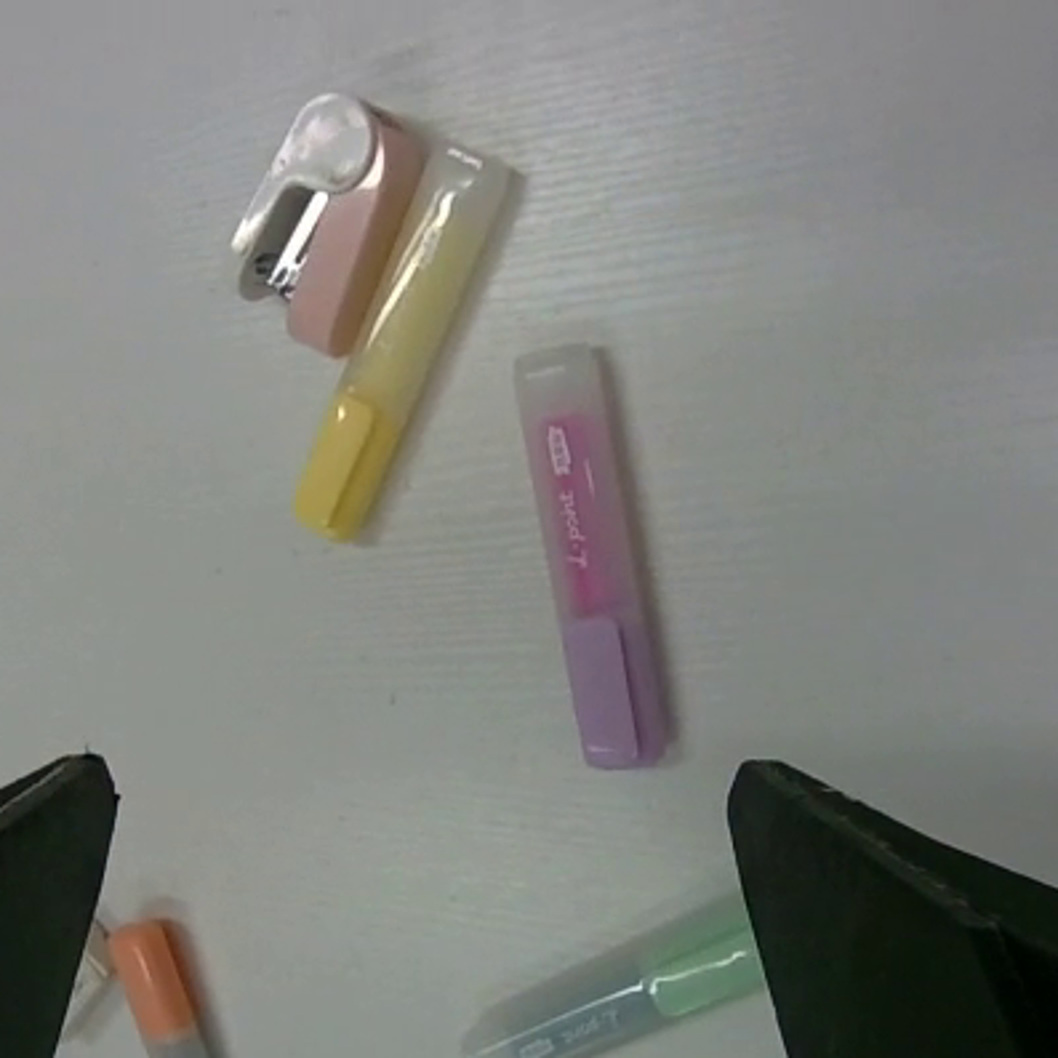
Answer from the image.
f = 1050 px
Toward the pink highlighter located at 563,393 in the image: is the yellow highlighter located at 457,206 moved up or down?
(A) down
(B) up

(A) down

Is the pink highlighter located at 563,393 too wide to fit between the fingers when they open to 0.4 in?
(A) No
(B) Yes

(B) Yes

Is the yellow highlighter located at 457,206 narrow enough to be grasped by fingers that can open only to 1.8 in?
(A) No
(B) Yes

(B) Yes

